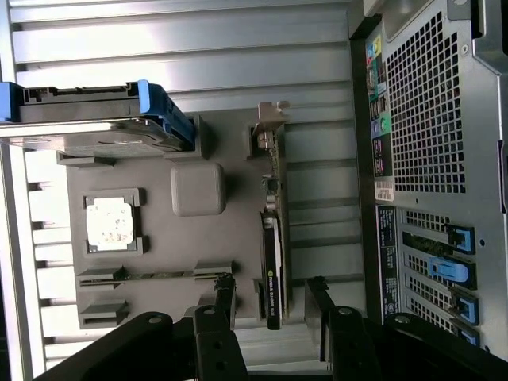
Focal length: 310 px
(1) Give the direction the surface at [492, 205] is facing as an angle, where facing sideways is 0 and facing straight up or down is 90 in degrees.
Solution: ~1°
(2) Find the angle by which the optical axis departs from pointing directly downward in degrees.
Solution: ~1°
